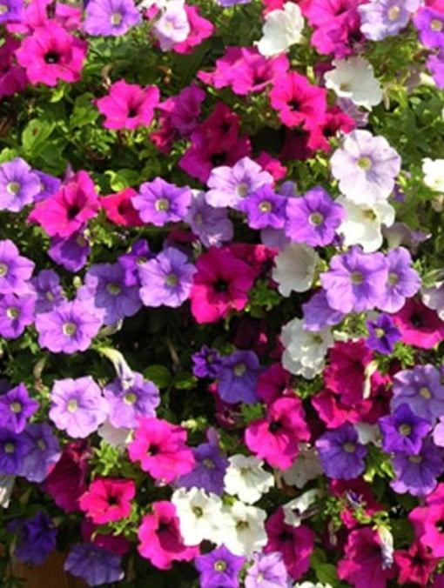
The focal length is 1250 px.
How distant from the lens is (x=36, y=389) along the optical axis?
6.98 ft

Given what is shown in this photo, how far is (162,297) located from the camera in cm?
210

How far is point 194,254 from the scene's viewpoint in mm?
2156

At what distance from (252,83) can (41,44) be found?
1.29 ft

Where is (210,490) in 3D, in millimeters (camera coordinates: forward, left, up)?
(2131, 20, -334)

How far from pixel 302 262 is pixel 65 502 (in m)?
0.57

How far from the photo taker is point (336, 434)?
208 cm

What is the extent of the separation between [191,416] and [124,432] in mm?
158

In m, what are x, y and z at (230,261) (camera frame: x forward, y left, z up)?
(2.11, -0.01, 0.05)

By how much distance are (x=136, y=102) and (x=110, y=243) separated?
0.89 ft

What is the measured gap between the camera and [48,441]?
6.94ft

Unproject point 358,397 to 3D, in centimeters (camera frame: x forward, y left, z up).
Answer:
(207, -23, -17)

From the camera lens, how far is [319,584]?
2.11m

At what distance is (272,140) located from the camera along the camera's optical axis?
229 cm

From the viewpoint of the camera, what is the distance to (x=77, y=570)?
2203 mm

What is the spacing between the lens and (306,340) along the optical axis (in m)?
2.08

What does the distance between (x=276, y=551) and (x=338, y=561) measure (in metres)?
0.12

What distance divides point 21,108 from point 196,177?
0.37m

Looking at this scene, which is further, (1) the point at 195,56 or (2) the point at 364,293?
(1) the point at 195,56
